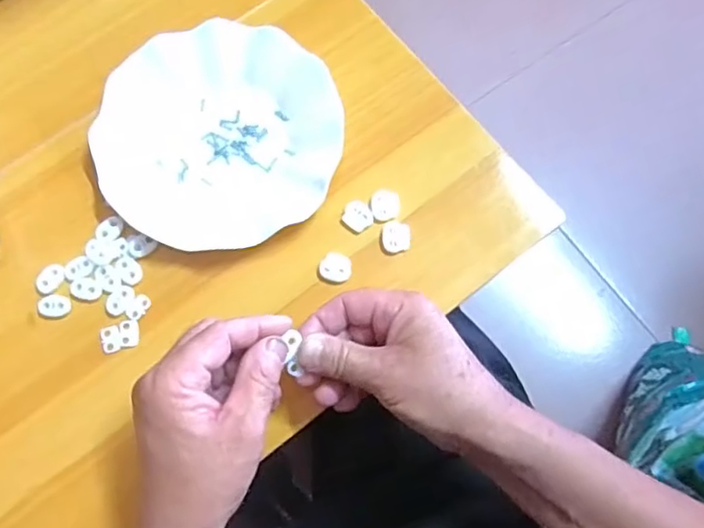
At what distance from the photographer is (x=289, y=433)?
15.97 inches

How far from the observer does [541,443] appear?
0.326 metres

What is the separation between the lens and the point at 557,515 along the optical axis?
34.2 cm

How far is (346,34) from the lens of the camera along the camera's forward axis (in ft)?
1.561

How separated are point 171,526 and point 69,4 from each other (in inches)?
17.26

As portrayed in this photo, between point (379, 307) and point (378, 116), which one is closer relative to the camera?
point (379, 307)

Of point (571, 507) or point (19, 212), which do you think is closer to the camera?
point (571, 507)

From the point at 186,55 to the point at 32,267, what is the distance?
0.661 ft

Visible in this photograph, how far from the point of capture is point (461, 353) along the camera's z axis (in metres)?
0.348

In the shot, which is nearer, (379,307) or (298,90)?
(379,307)

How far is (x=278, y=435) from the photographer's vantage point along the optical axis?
40.5 centimetres

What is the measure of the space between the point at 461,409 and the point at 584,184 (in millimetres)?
1016

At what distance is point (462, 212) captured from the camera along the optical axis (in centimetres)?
44.8

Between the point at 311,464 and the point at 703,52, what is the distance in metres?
1.060

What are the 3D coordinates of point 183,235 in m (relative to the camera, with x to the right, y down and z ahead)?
(-0.122, -0.021, 0.427)

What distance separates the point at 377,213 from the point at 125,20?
0.279 metres

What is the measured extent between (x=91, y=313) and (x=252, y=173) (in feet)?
0.509

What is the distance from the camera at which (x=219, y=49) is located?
46.6 centimetres

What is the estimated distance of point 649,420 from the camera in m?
0.763

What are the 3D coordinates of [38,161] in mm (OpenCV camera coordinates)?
(-245, -80, 457)

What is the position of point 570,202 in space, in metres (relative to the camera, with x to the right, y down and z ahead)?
(0.453, -0.130, 1.238)
